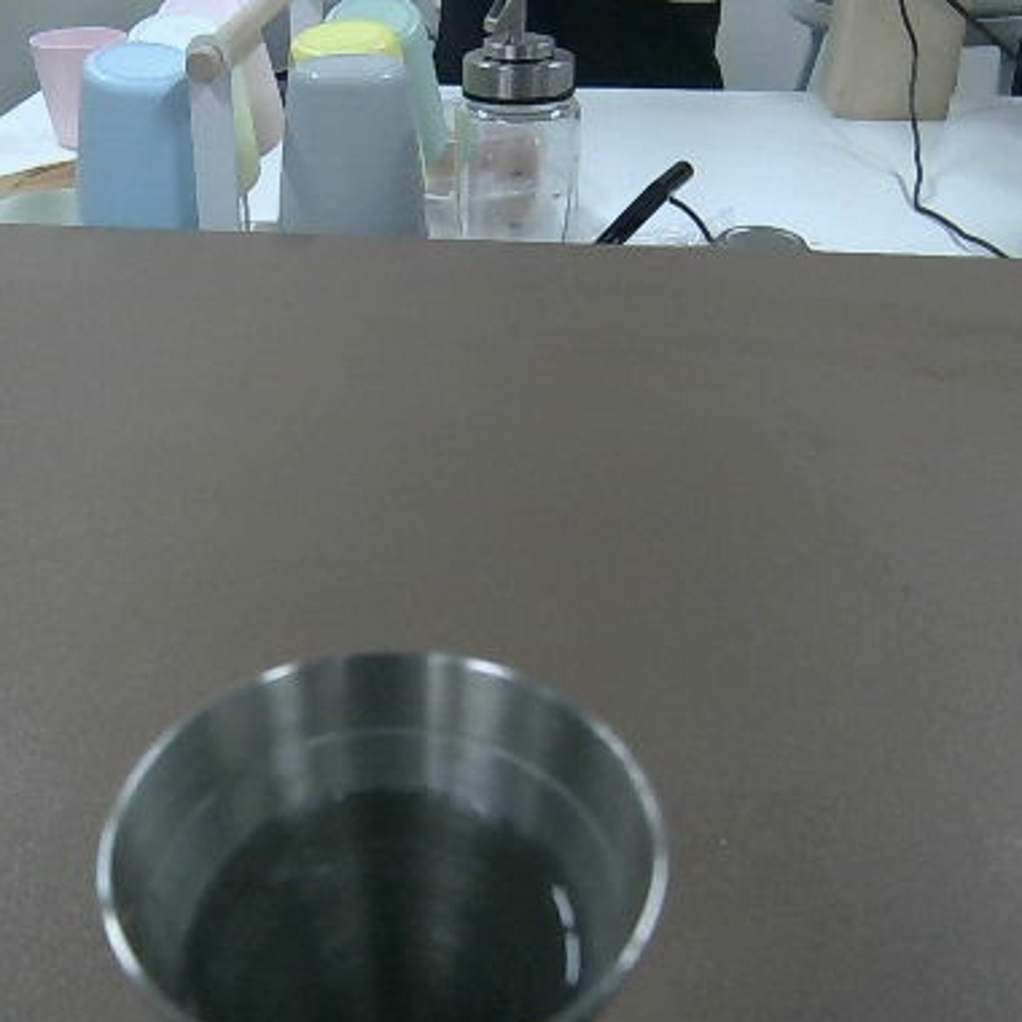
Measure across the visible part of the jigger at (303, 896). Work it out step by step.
True span: about 4.5 cm
Edge pixels: (100, 896), (662, 896)
Span in the image = 662 - 100 = 562 px
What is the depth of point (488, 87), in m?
0.560
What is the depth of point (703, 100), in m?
1.124
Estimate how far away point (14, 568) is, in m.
0.337
